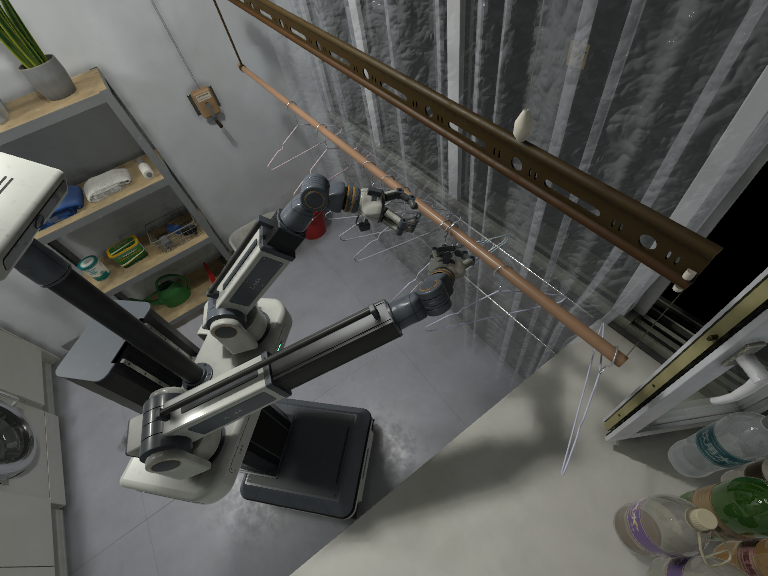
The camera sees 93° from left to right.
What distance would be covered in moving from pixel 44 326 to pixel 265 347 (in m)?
2.311

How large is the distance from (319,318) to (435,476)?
5.179ft

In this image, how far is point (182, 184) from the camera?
2.372 m

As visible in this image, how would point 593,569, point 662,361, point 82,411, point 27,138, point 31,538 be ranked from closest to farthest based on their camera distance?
point 593,569, point 662,361, point 31,538, point 27,138, point 82,411

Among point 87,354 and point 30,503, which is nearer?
point 87,354

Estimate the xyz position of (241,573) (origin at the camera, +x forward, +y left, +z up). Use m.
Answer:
(1.689, 0.660, -1.322)

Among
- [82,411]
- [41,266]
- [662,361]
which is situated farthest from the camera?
[82,411]

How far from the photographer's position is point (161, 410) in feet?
2.620

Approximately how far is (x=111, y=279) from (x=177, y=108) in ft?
3.566

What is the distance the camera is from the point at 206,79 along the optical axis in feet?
6.874

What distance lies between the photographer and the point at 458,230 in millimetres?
927

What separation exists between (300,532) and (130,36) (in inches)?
100.95

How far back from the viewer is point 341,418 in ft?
5.854

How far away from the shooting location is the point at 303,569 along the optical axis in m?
0.964

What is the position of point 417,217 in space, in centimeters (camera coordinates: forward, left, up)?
(83.0, -7.6, 16.0)

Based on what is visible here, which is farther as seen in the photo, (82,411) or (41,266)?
(82,411)

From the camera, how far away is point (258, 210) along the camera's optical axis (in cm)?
280.6

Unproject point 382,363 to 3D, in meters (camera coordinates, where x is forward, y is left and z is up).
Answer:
(2.209, 0.009, -0.457)

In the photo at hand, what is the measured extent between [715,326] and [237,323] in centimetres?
101.9

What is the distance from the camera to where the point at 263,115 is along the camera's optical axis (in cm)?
239.7

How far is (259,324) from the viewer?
1100mm

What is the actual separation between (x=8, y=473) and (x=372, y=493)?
1745 mm

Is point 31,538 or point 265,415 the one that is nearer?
point 265,415
